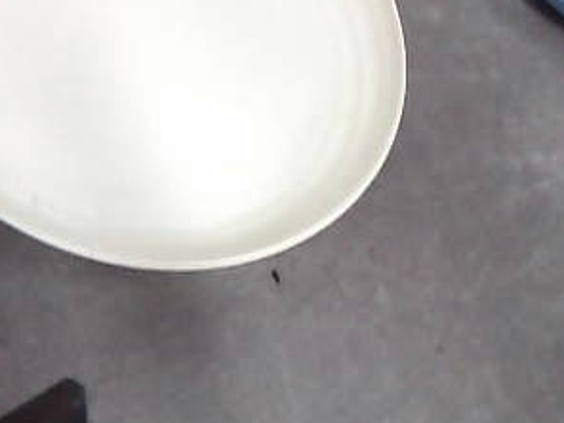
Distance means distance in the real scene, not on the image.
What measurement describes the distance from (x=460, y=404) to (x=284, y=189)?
0.112 metres

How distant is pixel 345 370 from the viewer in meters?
0.334

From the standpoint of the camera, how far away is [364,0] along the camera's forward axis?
1.237 ft

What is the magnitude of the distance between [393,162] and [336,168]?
1.53 inches

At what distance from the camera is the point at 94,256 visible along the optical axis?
0.292 m

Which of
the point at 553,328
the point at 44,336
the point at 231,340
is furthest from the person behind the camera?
the point at 553,328

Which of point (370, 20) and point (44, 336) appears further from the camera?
point (370, 20)

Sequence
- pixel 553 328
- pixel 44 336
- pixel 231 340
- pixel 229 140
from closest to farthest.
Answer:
pixel 44 336, pixel 231 340, pixel 229 140, pixel 553 328

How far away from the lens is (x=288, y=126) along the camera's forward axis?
0.357 m

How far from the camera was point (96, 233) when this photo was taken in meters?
0.308

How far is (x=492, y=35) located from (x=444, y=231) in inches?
4.42

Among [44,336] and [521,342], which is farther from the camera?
[521,342]

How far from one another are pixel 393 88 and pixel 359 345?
0.354 ft

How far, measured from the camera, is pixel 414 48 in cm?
40.0

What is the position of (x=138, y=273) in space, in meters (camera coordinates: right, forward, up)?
(-0.052, 0.321, -0.022)

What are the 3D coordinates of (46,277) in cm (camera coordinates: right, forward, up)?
(-8.1, 31.0, -2.3)

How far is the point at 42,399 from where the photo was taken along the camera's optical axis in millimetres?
116

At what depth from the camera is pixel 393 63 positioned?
1.198 ft

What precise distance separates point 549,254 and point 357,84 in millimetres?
118

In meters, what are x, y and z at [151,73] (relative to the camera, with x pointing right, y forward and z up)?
(-0.051, 0.345, 0.054)

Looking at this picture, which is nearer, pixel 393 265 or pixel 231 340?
pixel 231 340

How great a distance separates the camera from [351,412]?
12.97 inches
